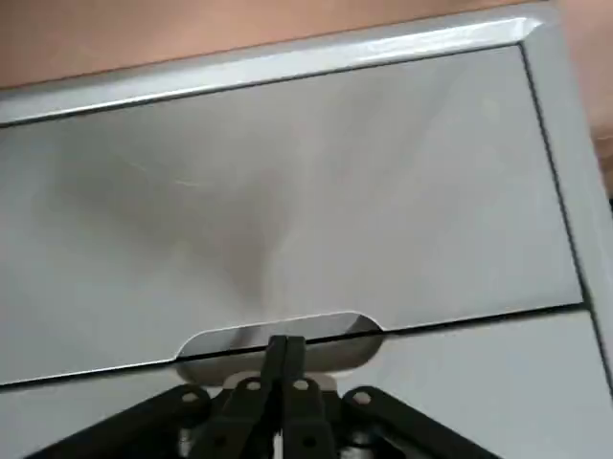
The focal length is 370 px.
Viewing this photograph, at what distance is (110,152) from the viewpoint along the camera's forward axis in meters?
0.207

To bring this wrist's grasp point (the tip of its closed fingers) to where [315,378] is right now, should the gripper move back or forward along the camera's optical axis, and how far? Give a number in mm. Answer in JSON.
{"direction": "back", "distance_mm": 29}

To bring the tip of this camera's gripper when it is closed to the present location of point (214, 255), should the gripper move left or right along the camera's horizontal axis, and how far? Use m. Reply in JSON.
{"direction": "left", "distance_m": 0.041}

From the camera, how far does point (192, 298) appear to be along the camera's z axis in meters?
0.194

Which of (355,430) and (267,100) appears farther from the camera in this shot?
(267,100)

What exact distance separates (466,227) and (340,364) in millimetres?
96

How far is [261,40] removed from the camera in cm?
19.3

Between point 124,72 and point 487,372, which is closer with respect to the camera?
point 487,372

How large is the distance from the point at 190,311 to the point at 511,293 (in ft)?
0.535

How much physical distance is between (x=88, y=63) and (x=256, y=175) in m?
0.105

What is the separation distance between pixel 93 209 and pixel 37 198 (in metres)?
0.034

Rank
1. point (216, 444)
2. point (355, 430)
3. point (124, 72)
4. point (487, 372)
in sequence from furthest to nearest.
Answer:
point (124, 72) > point (487, 372) > point (355, 430) > point (216, 444)

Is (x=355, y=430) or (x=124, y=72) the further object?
(x=124, y=72)

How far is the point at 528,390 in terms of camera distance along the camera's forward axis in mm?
177

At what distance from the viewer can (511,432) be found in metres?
0.175

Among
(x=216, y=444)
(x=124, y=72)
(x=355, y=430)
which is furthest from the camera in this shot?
(x=124, y=72)

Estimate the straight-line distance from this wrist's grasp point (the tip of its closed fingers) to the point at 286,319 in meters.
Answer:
0.035

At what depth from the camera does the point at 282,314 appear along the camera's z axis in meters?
0.190

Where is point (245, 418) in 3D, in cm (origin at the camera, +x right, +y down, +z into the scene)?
(-1.5, 4.5, 9.0)

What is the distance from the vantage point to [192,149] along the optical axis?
0.204m

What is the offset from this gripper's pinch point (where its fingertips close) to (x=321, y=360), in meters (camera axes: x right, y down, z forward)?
(0.015, 0.016, 0.039)

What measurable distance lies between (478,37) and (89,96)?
0.704 ft

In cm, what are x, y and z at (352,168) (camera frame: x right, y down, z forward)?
(2.4, -3.5, 19.7)

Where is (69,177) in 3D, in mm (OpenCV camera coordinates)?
(-134, -32, 208)

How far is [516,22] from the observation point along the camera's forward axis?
0.634 feet

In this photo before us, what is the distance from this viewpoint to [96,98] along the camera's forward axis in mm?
206

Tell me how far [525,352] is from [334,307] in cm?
9.5
